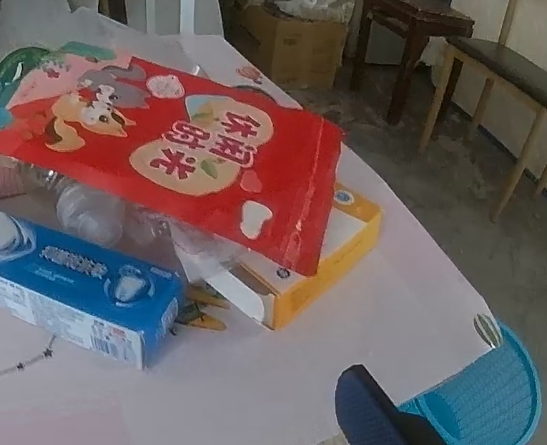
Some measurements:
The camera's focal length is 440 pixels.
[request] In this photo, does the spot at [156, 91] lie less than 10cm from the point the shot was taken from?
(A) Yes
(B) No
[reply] B
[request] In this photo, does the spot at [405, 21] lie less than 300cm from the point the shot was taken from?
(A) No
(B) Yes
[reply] B
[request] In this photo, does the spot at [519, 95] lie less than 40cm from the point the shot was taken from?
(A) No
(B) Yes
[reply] A
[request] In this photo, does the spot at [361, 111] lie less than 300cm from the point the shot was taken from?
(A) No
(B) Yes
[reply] B
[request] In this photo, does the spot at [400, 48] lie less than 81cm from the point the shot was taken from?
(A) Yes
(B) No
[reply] B
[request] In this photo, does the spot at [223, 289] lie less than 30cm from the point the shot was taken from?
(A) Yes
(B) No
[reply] A
